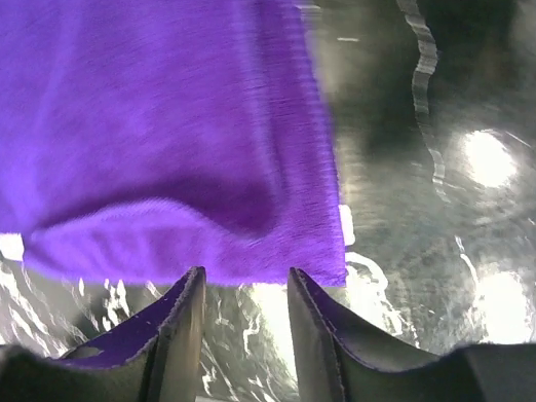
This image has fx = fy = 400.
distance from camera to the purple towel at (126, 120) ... 200 mm.
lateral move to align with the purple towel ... Left 60 mm.
